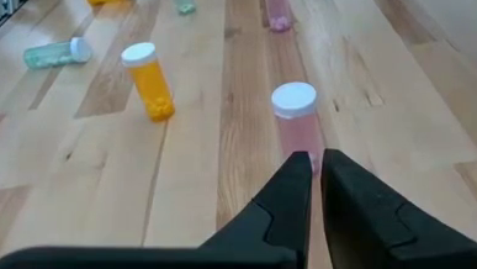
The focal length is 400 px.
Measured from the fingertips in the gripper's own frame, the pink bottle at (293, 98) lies 0.2 cm left, 2.5 cm down and 12.2 cm forward.
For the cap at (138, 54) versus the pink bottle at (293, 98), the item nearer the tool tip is the pink bottle.
